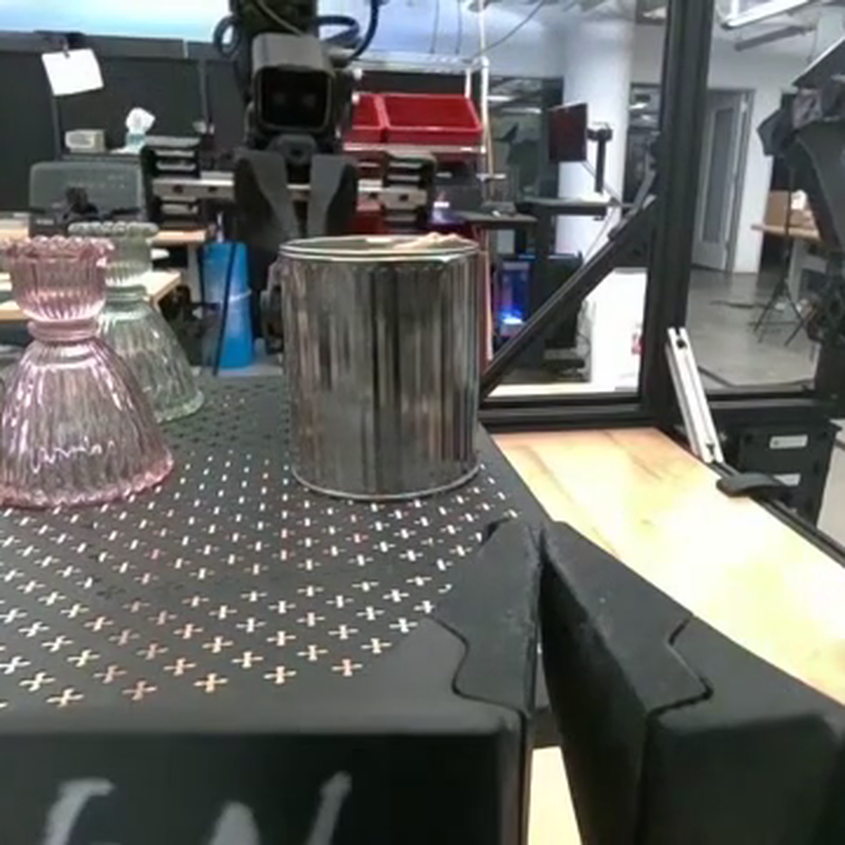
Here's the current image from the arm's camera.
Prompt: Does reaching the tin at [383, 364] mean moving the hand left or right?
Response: It's left for the tin at [383, 364].

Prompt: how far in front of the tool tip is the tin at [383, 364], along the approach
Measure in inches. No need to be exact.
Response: Around 6 inches to go.

